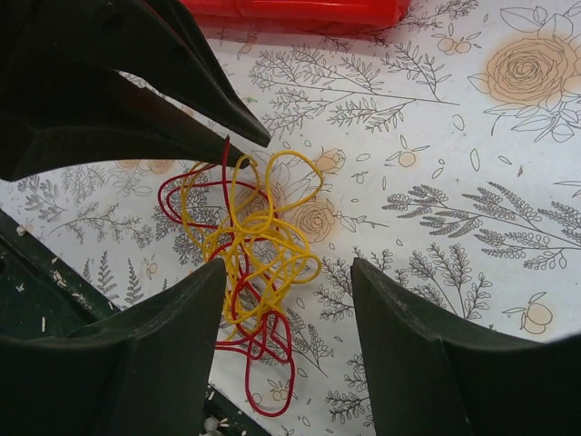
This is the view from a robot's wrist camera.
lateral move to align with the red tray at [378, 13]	5.0 centimetres right.
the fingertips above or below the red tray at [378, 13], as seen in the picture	Below.
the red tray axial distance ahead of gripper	13.9 centimetres.
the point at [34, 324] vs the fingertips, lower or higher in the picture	Lower.
